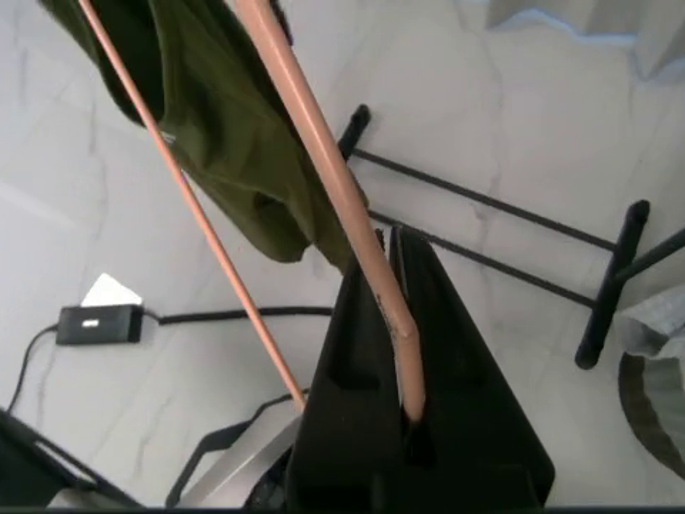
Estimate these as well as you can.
1. The surface at x=640, y=114 is how far from the surface at x=378, y=62, in mm? Roughly is fine. Return JSON.
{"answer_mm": 693}
2. Assess if the surface at x=52, y=87 is at a larger distance from the camera than the surface at x=415, y=170. Return JSON.
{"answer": true}
3. In three-dimensional space, how far apart are the surface at x=52, y=87 and the surface at x=237, y=324, in mm? Roughly is fine. Return JSON.
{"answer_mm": 1030}
4. Now find how far the surface at x=658, y=183 is from the surface at x=415, y=170. (in mm) Roughly is fine. Return JSON.
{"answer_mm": 573}
5. From the camera's viewpoint, is the surface at x=378, y=62 closer in than the surface at x=640, y=114? Return JSON.
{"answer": false}
6. Let me know the depth of the surface at x=658, y=183. (in mm) Roughly is fine. Return JSON.
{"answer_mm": 1073}
7. Give the depth of the surface at x=237, y=324 relative to the camera. (in mm) Roughly is fine. Return JSON.
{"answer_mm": 1139}
